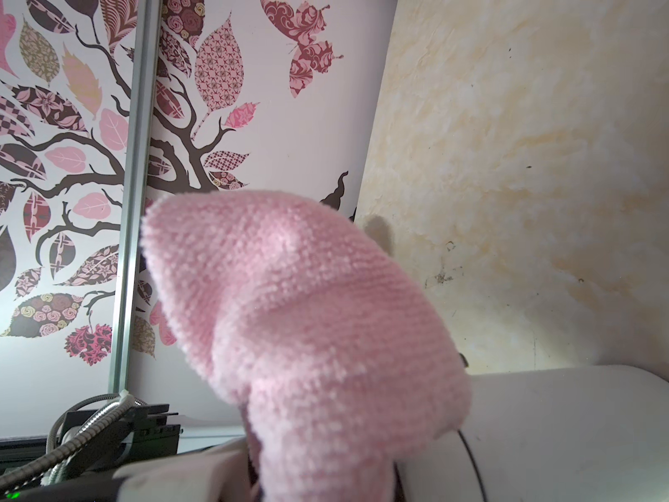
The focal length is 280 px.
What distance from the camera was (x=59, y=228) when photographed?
49.5 cm

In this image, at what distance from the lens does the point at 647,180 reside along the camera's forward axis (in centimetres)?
20.6

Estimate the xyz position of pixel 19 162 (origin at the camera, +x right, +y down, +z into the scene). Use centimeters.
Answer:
(-53.1, -13.8, 45.5)

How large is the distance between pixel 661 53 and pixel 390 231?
339 millimetres

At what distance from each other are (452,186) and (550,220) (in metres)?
0.132

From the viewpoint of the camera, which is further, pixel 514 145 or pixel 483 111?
pixel 483 111

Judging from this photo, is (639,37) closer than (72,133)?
Yes

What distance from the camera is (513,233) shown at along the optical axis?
293 millimetres

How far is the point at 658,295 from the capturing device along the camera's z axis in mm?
197

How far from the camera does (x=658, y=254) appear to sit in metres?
0.198

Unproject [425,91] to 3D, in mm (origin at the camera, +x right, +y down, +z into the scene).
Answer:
(147, -242, 453)

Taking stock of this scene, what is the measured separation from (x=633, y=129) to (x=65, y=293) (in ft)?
2.656

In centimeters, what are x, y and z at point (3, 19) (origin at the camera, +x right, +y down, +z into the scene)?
(-51.4, -33.5, 41.1)

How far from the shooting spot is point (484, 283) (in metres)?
0.317

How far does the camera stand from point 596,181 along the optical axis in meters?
0.234

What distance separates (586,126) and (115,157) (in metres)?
0.674

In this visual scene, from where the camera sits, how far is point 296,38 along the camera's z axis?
57.2cm

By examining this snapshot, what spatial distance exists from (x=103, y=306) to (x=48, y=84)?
0.372m

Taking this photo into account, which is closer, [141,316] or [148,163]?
[148,163]

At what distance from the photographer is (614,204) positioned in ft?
0.729

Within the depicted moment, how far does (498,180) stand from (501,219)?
0.043 metres

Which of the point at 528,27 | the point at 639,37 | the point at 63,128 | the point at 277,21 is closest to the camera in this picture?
the point at 639,37

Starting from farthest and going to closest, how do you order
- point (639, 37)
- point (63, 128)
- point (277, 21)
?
1. point (277, 21)
2. point (63, 128)
3. point (639, 37)
